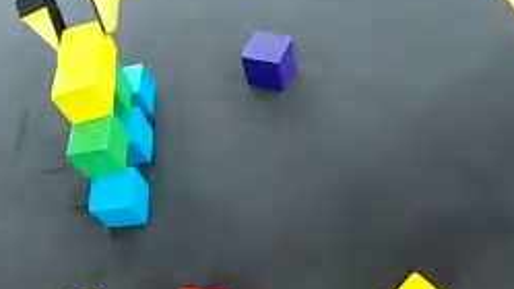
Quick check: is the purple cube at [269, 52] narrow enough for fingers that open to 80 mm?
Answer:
yes
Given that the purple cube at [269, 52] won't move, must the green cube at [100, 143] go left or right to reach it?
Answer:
right
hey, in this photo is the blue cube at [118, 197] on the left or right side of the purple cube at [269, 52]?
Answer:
left
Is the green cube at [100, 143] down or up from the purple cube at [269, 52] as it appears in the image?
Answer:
down
